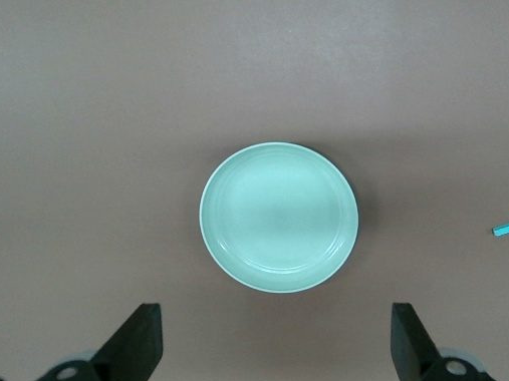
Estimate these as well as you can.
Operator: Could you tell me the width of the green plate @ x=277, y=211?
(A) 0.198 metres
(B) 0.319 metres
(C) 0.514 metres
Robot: A
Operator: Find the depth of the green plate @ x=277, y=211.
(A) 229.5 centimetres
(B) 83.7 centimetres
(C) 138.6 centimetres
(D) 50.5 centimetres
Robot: D
